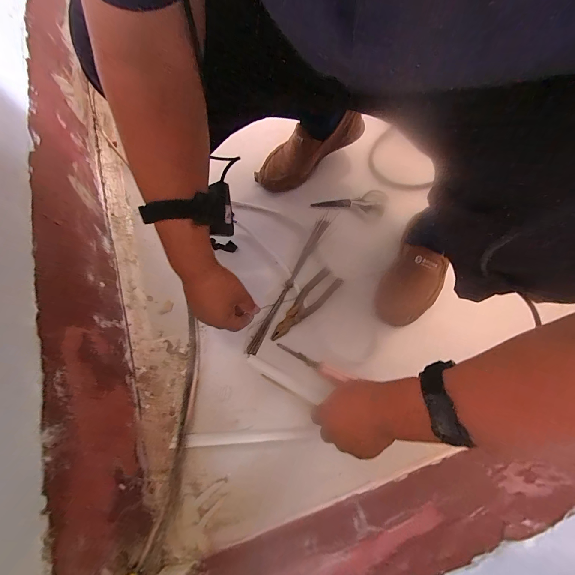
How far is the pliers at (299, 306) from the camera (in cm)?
52.8
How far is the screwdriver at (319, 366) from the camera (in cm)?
49.2
